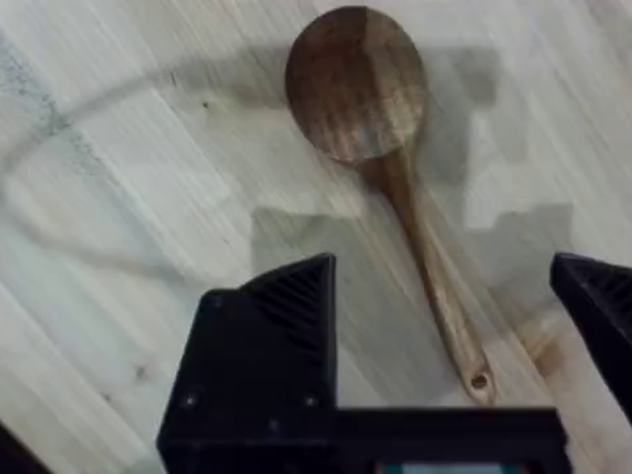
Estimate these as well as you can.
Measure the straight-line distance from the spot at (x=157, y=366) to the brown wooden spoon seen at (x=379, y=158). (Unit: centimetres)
17.9
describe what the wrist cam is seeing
A brown wooden spoon with a round bowl and a hole at the end of its handle lies on a pale wood-grain surface. Black gripper parts fill the bottom and right edge of the frame, and shadows fall across the surface.
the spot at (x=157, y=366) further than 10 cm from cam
yes
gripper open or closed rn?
The gripper looks open, with a wide gap between its black fingers.
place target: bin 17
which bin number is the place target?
Bin 17
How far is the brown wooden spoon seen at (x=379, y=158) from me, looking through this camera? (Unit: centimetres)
26.7
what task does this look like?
Probably picking up a wooden spoon
